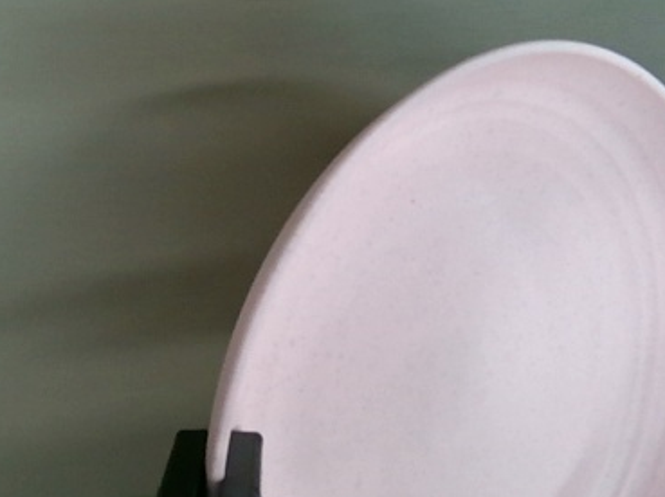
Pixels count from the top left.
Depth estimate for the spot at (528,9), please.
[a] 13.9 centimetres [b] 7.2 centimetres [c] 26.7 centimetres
c

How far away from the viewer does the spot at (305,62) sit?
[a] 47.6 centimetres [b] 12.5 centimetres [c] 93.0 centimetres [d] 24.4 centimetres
d

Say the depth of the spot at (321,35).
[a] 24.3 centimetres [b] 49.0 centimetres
a

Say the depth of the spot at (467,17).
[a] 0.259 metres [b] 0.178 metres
a

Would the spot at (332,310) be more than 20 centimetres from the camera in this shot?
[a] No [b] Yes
a

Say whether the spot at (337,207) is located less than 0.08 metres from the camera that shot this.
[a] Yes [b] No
b

